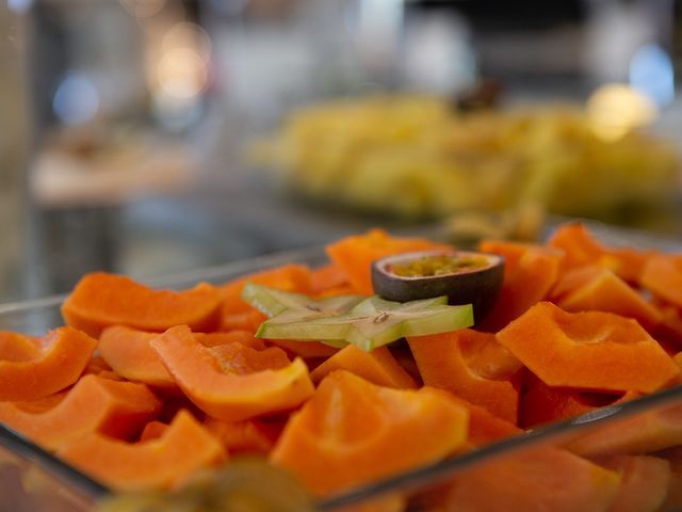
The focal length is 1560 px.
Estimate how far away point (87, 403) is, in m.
0.569
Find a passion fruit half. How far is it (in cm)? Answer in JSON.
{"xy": [441, 277], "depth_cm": 62.1}
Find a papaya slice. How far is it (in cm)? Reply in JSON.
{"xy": [368, 432], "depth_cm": 51.9}
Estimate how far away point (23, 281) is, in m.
0.885
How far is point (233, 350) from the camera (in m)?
0.590
